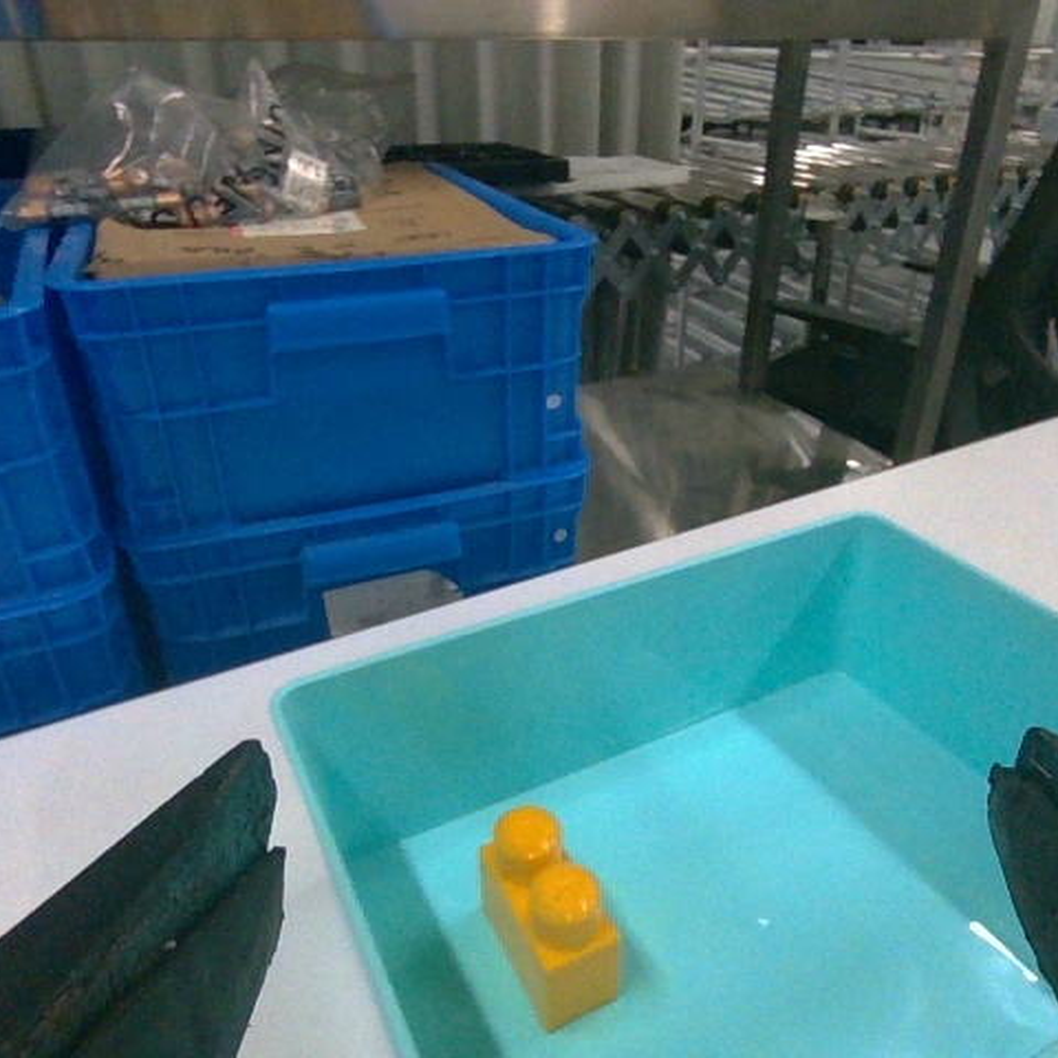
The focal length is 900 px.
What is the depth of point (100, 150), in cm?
63.1
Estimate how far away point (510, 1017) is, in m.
0.331
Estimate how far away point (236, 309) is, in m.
0.502
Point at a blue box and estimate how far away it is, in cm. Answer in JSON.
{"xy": [294, 391], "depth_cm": 53.6}
